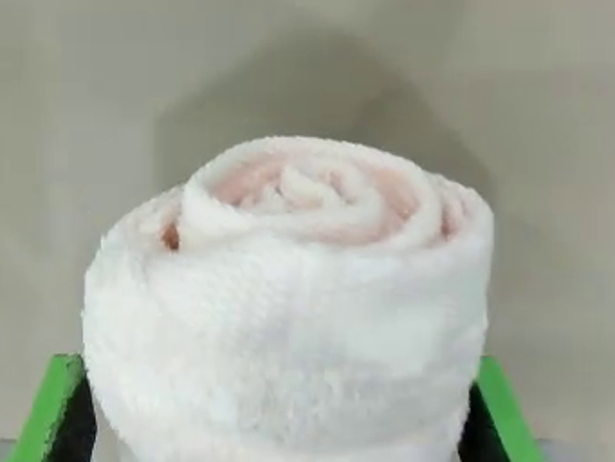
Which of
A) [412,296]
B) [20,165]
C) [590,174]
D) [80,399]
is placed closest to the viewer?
[412,296]

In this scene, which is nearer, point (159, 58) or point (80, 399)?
point (80, 399)

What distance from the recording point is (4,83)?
155mm

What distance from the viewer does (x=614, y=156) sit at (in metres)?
0.142

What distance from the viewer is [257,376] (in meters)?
0.092

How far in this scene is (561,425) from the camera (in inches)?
7.10

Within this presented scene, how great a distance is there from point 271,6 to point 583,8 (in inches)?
2.71

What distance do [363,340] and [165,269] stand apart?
0.100 feet

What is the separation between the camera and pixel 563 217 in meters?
0.151

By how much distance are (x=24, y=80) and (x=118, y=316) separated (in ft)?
0.288

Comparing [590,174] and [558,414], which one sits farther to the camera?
[558,414]

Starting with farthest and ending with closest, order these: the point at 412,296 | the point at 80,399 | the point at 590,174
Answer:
the point at 590,174, the point at 80,399, the point at 412,296

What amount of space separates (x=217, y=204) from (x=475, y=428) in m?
0.067

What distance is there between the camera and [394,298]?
0.093m

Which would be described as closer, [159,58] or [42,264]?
[159,58]

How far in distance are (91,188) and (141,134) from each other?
0.074 ft

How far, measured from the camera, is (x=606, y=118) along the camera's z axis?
0.138 m

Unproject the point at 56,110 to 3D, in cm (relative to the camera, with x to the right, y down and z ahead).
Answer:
(-6.4, -3.0, 15.7)

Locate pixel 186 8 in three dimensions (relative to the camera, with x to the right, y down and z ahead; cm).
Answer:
(-2.7, -5.0, 14.1)

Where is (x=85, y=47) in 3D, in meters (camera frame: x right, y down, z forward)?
(-0.054, -0.044, 0.148)

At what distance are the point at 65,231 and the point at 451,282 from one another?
116mm

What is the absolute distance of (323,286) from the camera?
9.0cm

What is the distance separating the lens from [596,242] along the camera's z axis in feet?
0.501
